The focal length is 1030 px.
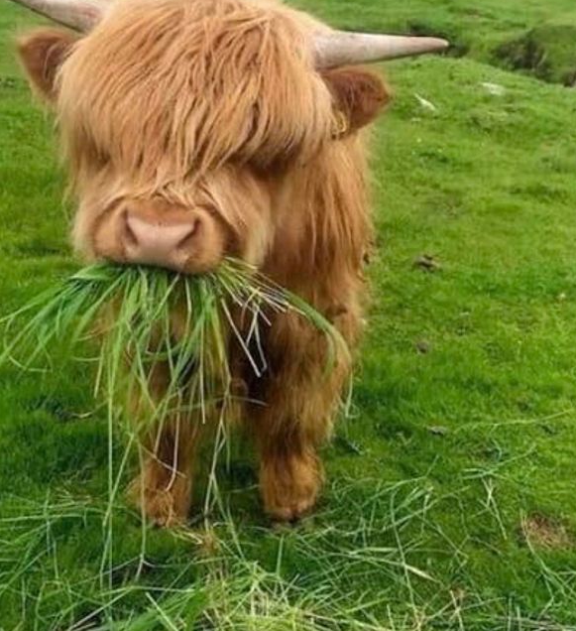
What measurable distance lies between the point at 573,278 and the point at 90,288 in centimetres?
422

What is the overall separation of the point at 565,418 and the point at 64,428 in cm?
224

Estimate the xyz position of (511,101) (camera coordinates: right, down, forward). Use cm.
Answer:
(218, -209, 1007)

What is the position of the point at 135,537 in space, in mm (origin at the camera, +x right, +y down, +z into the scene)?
(-537, 777, 3651)

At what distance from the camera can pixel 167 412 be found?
335 cm

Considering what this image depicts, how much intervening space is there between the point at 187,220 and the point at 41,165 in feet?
17.6

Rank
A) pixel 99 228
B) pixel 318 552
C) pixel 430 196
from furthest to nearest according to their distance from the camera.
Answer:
pixel 430 196, pixel 318 552, pixel 99 228

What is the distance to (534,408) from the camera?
4851 millimetres

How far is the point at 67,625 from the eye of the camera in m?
3.22

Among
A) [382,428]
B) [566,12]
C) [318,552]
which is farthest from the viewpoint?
[566,12]

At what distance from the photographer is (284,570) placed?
11.7 feet

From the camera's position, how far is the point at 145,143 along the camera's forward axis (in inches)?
103

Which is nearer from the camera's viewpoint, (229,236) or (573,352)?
(229,236)

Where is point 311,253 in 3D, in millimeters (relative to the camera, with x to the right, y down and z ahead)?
(79, -207, 3432)

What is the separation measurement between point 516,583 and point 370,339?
206 cm

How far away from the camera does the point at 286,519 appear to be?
12.7 feet

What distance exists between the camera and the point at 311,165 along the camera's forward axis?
309 cm

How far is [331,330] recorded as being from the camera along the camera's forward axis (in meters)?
3.28

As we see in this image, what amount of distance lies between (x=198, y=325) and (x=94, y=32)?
3.00 ft

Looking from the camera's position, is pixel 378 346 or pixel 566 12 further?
pixel 566 12

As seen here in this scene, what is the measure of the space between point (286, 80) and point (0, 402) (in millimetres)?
2333

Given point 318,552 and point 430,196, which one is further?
point 430,196

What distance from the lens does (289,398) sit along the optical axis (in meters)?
3.68
